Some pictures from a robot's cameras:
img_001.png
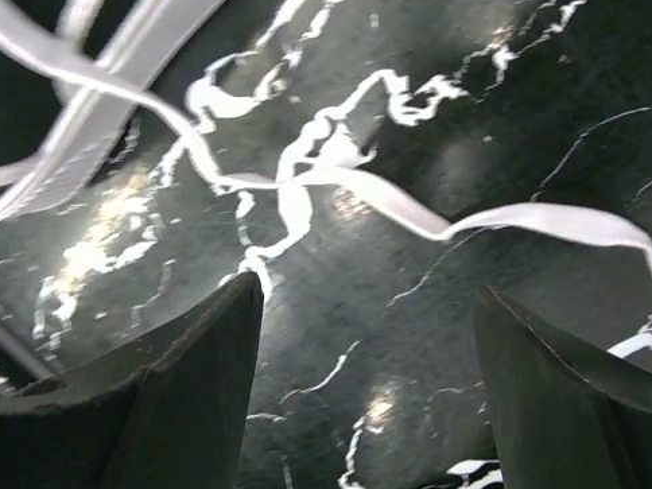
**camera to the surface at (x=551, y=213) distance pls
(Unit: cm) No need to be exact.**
16 centimeters

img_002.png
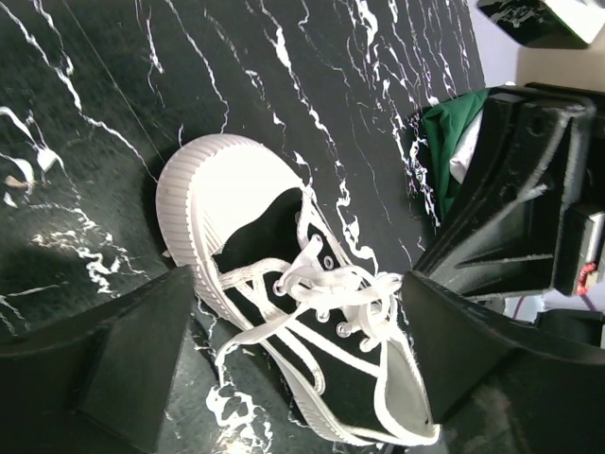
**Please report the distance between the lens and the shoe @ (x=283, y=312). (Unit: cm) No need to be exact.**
20 centimeters

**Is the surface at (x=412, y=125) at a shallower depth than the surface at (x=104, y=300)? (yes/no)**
No

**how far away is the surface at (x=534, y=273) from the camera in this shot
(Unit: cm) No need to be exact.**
20 centimeters

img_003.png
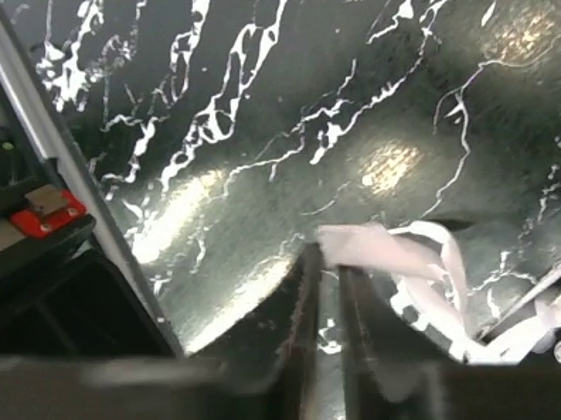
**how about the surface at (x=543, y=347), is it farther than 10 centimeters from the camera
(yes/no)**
Yes

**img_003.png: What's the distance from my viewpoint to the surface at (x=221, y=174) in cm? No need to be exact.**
34 centimeters

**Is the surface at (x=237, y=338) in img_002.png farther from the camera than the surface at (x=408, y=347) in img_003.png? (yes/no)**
Yes

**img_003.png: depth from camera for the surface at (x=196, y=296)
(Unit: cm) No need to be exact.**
38 centimeters

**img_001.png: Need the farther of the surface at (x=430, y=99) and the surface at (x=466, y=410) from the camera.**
The surface at (x=466, y=410)

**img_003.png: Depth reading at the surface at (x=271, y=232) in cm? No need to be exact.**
32 centimeters

